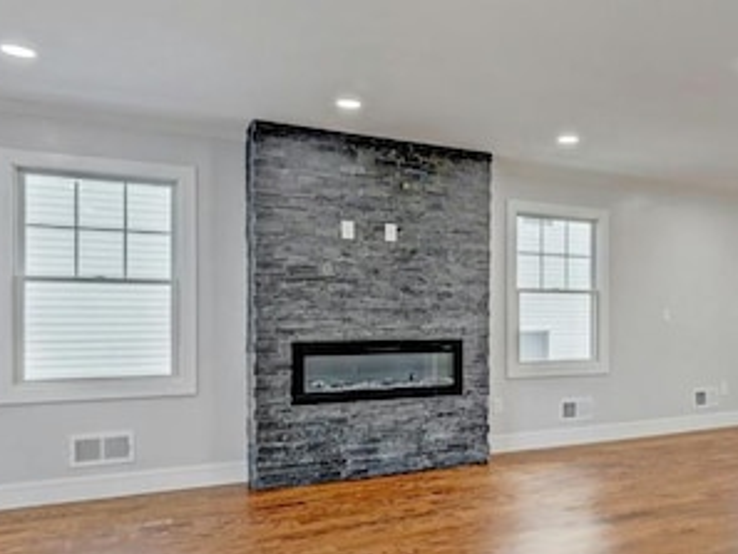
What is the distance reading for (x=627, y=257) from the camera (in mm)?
6835

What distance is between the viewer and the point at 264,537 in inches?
162

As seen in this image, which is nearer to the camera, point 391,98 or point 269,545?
point 269,545

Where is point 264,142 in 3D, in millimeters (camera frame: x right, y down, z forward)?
(-671, -927, 5467)

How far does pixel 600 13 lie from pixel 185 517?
3.65 metres

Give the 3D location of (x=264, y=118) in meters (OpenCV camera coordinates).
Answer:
(-0.65, -1.07, 5.33)

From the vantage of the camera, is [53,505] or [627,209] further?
[627,209]

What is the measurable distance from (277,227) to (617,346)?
3.42 m

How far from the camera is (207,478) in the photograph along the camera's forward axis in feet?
17.9

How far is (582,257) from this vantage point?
6.75m

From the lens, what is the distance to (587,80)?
411 centimetres

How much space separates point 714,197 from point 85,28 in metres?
6.03

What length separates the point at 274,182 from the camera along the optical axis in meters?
5.47

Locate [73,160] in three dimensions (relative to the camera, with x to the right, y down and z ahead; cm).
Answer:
(-184, -74, 533)

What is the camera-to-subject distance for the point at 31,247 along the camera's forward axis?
17.3 ft

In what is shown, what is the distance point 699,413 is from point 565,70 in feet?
15.3

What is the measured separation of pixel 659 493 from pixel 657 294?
2.89m

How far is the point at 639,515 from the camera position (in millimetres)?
4064

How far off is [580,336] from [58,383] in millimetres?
4214

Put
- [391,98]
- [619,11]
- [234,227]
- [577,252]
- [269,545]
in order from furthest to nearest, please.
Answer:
[577,252], [234,227], [391,98], [269,545], [619,11]

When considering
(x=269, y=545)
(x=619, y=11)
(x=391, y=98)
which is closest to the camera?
(x=619, y=11)

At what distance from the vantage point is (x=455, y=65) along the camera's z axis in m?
4.04
